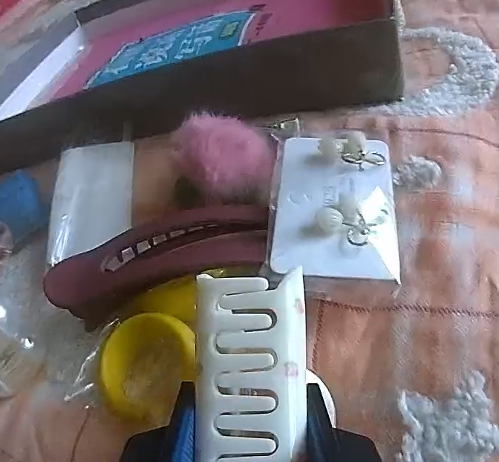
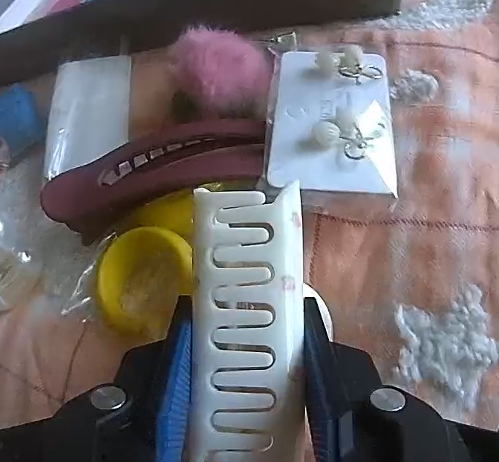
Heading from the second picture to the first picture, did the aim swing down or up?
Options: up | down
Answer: up
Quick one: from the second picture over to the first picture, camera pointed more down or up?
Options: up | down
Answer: up
